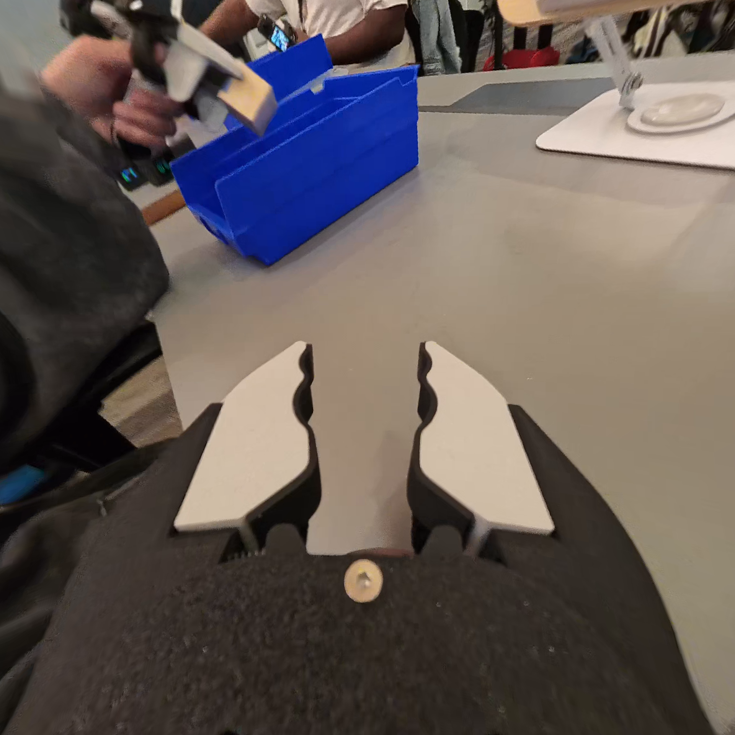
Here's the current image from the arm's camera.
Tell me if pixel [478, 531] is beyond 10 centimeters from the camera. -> no
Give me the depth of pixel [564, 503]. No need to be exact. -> 7 centimeters
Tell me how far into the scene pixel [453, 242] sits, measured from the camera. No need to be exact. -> 31 centimeters
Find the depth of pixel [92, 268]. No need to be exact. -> 34 centimeters
